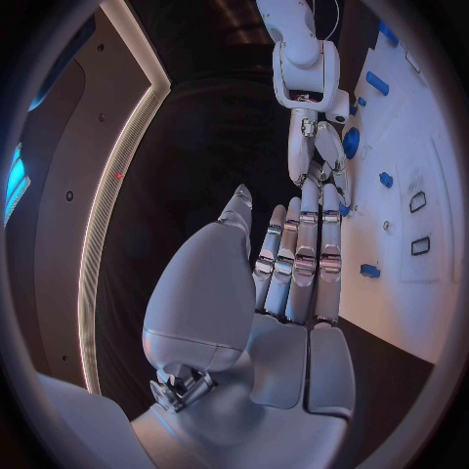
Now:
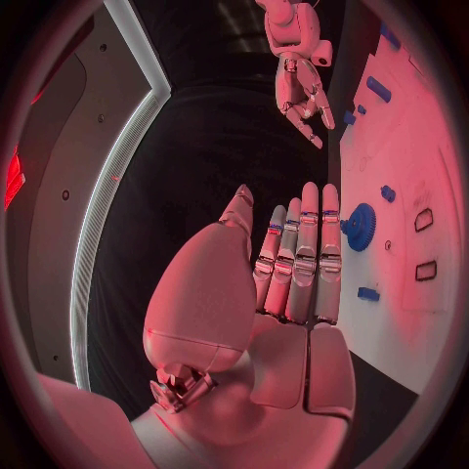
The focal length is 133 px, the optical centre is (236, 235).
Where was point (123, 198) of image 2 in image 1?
[126, 195]
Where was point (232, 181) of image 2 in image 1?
[234, 173]
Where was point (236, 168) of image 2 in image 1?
[239, 160]
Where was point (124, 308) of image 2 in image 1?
[131, 303]
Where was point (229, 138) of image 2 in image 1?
[230, 130]
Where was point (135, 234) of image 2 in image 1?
[140, 230]
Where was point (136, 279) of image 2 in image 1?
[142, 274]
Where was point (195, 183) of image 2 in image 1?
[199, 176]
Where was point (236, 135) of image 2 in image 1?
[238, 127]
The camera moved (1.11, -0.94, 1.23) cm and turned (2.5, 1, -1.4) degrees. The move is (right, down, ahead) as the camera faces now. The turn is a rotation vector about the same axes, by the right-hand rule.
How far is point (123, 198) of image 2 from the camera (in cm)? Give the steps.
Same point in image 1: (126, 195)
Lens distortion: too large to triangulate
Depth ~ 83.5 cm
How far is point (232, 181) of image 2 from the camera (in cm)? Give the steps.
Same point in image 1: (234, 173)
Lens distortion: too large to triangulate
Depth ~ 67.6 cm
